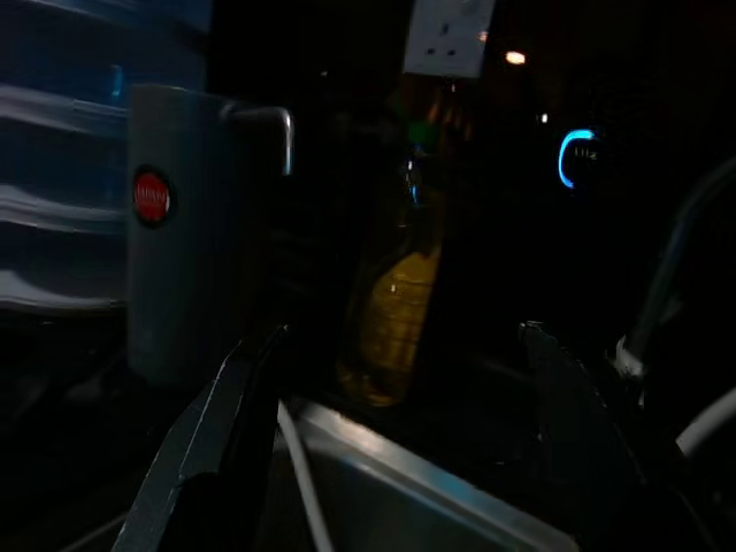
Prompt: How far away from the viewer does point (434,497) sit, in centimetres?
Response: 36.7 cm, roughly.

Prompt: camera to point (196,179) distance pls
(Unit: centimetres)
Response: The depth is 34.8 cm.

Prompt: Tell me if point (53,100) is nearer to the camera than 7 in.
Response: No

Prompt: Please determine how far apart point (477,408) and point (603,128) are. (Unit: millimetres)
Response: My estimate is 281 mm.

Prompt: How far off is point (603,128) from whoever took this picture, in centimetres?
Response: That's 39.2 cm.

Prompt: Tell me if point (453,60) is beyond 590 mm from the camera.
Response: No

